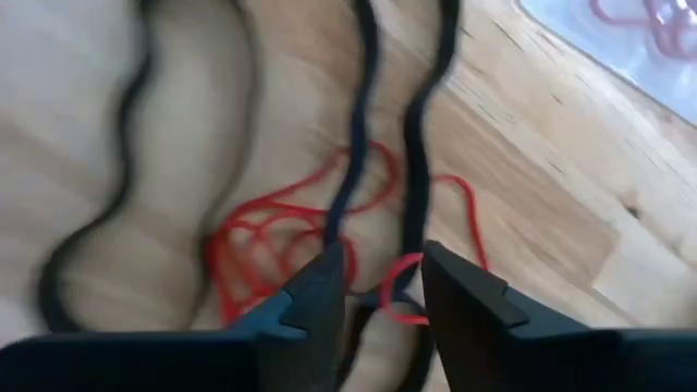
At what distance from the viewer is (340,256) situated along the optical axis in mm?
92

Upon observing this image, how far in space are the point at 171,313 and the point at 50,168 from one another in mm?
67

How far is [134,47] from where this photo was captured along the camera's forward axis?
0.125 meters

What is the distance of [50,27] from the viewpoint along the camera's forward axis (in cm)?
11.9

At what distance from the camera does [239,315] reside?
0.141 m

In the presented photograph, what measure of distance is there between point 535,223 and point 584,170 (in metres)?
0.039

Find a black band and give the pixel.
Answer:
(357, 144)

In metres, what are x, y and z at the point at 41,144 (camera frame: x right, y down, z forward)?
(-0.109, -0.018, 0.121)

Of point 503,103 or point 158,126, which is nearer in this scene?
point 158,126

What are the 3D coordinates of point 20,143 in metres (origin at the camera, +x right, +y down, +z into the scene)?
(-0.115, -0.018, 0.120)

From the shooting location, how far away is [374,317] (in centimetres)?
15.5

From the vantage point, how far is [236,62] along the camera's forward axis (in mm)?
133

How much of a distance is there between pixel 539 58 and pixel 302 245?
0.461 ft

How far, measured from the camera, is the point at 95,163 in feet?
0.413

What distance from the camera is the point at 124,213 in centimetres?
13.0

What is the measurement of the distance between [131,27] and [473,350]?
0.484 feet

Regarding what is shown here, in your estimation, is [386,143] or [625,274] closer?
[386,143]

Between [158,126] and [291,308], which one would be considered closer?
[291,308]
